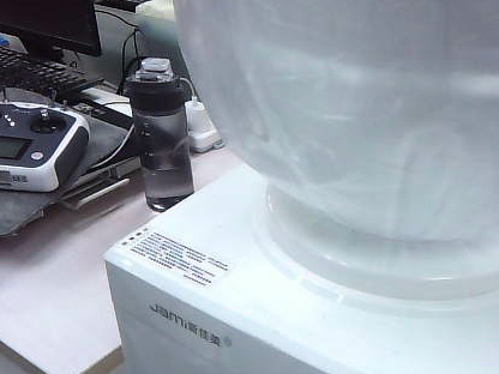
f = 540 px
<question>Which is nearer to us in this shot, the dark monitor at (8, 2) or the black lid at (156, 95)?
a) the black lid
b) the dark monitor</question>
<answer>a</answer>
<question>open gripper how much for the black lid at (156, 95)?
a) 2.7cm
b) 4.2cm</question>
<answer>b</answer>
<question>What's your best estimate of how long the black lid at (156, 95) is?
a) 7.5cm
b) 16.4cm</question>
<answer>a</answer>
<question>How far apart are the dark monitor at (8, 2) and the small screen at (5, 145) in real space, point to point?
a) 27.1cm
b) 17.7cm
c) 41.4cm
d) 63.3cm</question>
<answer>c</answer>
